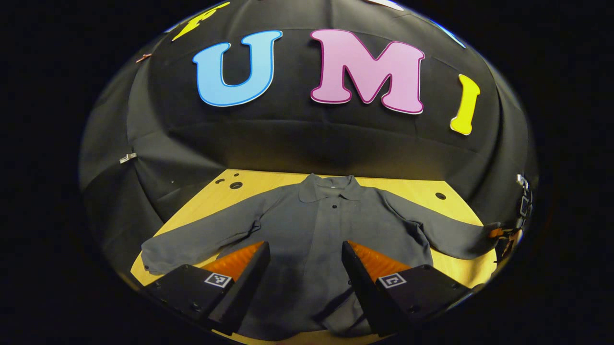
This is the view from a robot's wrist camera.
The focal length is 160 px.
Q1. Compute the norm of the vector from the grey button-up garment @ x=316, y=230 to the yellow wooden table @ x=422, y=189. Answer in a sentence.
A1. That's roughly 45.8 centimetres.

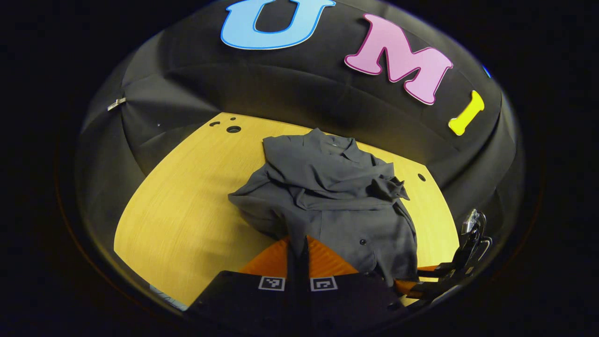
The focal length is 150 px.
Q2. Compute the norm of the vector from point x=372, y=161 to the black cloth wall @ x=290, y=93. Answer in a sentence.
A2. That's roughly 37.4 centimetres.

